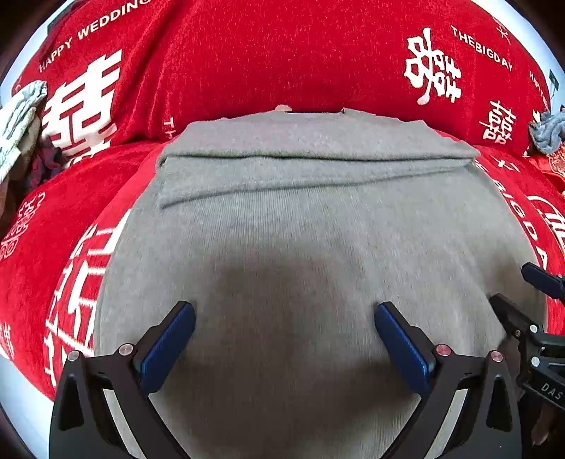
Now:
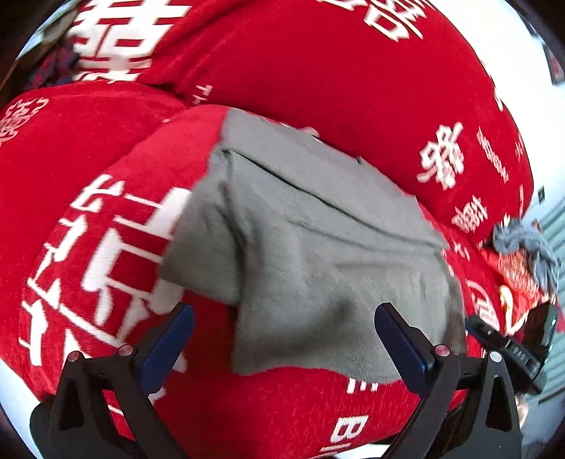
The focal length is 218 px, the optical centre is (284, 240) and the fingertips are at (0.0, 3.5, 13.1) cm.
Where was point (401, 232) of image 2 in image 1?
[398, 152]
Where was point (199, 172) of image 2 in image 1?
[143, 188]
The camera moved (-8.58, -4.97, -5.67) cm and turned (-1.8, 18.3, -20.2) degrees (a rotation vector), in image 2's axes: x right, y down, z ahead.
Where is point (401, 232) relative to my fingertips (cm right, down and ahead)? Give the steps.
Match in image 1: (398, 152)
Lens distortion: large, but it has little effect on this depth
With the camera's turn undone = (398, 152) rotated by (1.8, -18.3, 20.2) degrees = (343, 184)
Shift in x = 343 − 401 = -58 px
Pixels from centre = 343 − 284 = 59 px
Depth = (focal length × move right − pixels from centre × move ahead) ÷ shift = (218 × (-8.58) − 59 × (-5.67)) ÷ (-58) = (-1870.44 − (-334.53)) ÷ (-58) = -1535.91 ÷ (-58) = 26.5 cm
Right of the camera ≈ 15.8 cm
Down from the camera ≈ -1.2 cm
Offset = (right, down, depth) − fingertips = (15.8, -1.2, 26.5) − (0.0, 3.5, 13.1) = (15.8, -4.7, 13.4) cm
Would the fingertips close on that exact spot? no
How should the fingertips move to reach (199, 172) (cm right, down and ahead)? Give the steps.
Match in image 1: (143, 188)
Lens distortion: too large to triangulate
Depth ≈ 20.2 cm
Right of the camera ≈ -8.6 cm
Down from the camera ≈ -6.9 cm
Offset = (right, down, depth) − fingertips = (-8.6, -6.9, 20.2) − (0.0, 3.5, 13.1) = (-8.6, -10.4, 7.1) cm
Would the fingertips close on that exact spot? no
